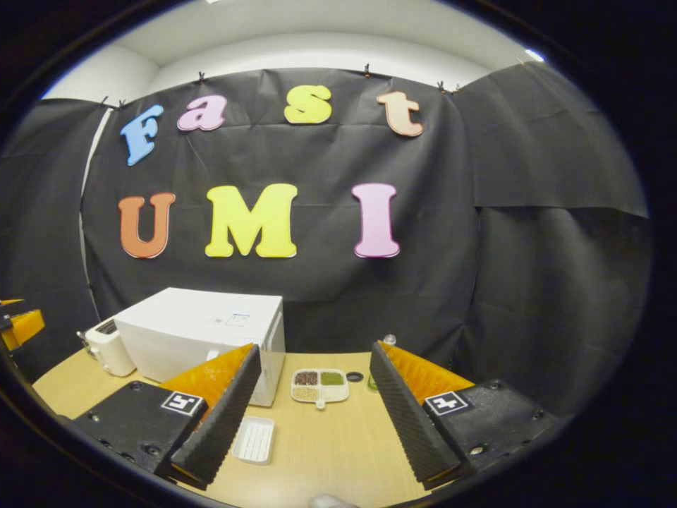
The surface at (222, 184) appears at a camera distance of 72.7 centimetres.
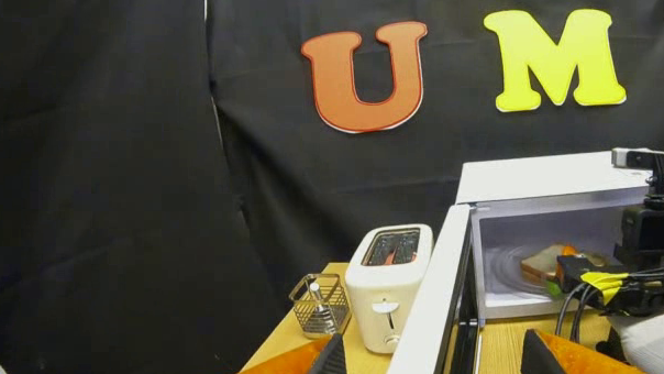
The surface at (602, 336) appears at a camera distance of 34.5 centimetres.
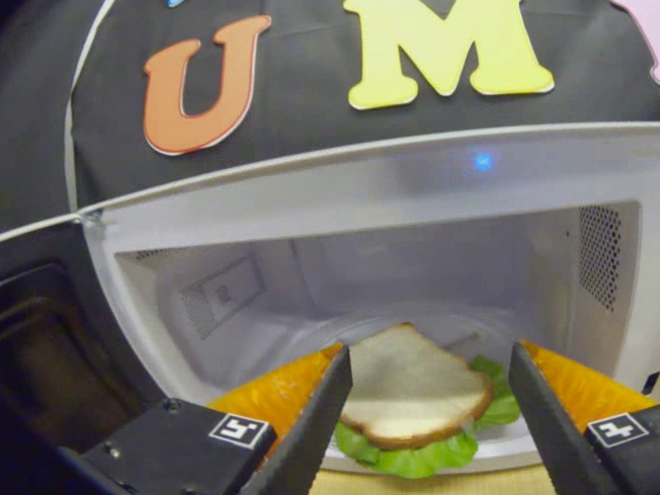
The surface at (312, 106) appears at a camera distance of 48.2 centimetres.
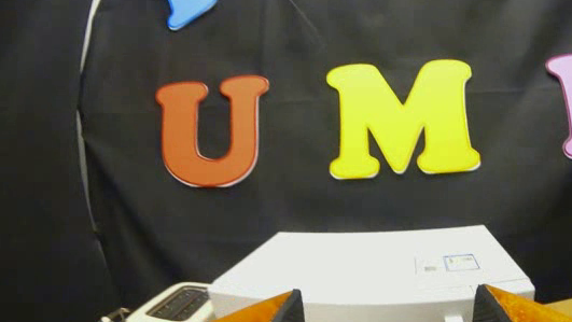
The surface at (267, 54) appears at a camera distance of 78.0 centimetres.
